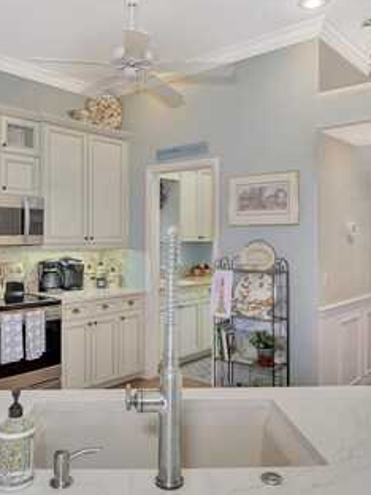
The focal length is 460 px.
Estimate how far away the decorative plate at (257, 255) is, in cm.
362.3
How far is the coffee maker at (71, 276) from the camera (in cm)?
439.8
